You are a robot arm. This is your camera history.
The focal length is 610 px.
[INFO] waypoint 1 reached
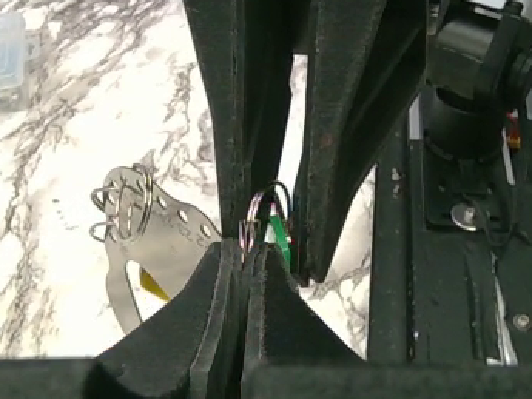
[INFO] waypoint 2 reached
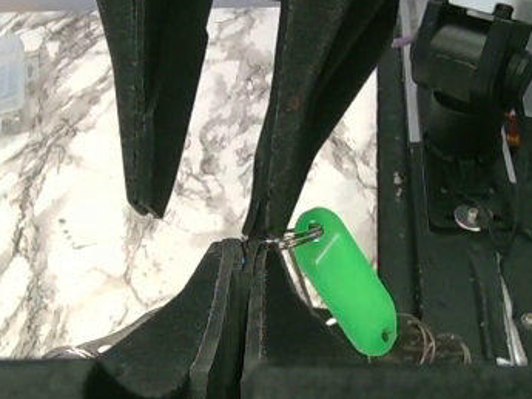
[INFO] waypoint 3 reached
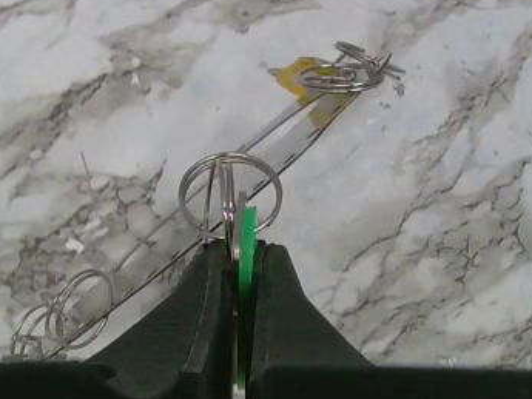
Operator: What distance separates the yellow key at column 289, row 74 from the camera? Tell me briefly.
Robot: Depth: 315 mm.
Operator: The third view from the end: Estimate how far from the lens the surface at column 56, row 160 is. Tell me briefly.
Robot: Around 566 mm.
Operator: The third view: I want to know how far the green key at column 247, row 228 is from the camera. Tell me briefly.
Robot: Looks like 136 mm.
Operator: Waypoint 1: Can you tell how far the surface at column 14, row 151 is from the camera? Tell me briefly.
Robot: Estimated at 578 mm.
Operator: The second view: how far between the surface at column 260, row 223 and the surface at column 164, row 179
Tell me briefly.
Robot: Looks like 34 mm.
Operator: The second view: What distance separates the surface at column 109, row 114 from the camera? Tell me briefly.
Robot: The depth is 638 mm.
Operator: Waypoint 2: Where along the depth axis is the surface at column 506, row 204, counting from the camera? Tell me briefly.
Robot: The camera is 497 mm from the surface at column 506, row 204.
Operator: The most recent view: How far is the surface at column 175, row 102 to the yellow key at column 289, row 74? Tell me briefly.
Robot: 61 mm or so.
